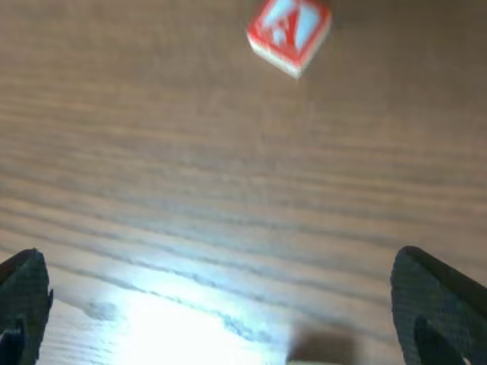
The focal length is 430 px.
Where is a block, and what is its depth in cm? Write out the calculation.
Pixel: (289, 27)
Edges: (261, 10), (318, 47)
Span in the image = √((318 - 261)² + (47 - 10)²) = 68 px
Physical span ≈ 3.2 cm
Distance = focal length × physical span / span in the image = 430 × 3.2 / 68 = 20.2 cm
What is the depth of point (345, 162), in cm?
22.4
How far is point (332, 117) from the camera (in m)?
0.23
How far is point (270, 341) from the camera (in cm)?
22.7
